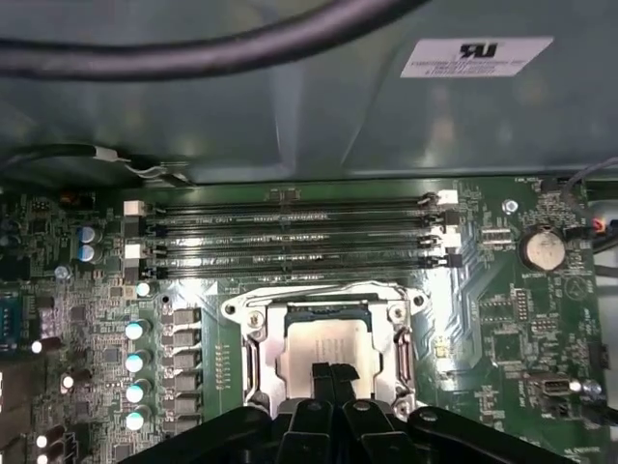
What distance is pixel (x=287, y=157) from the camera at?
16.5 centimeters
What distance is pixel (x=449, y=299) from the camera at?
19.4 centimeters
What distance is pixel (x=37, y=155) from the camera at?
13.3 centimeters
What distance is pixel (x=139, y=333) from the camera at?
17.9 centimeters
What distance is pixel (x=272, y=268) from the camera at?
19.1 centimeters
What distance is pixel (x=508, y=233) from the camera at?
19.8 centimeters
